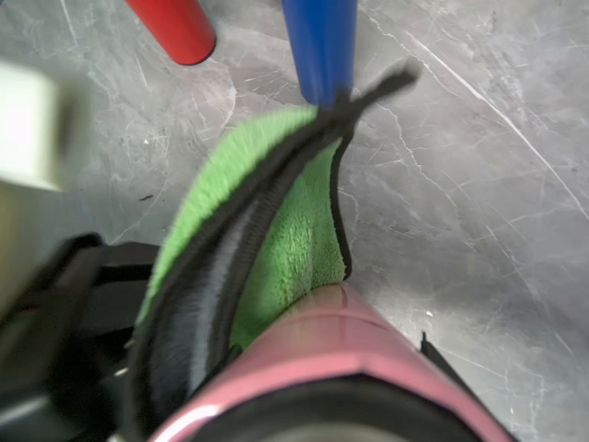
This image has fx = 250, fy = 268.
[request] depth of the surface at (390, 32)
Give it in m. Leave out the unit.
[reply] 0.270
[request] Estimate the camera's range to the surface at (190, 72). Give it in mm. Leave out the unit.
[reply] 300
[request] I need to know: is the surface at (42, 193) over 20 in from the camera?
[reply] No.
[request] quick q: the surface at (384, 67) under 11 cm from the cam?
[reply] No.
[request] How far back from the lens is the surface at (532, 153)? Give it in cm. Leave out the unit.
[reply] 22.3
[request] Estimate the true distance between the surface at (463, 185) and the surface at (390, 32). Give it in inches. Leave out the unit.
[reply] 7.3
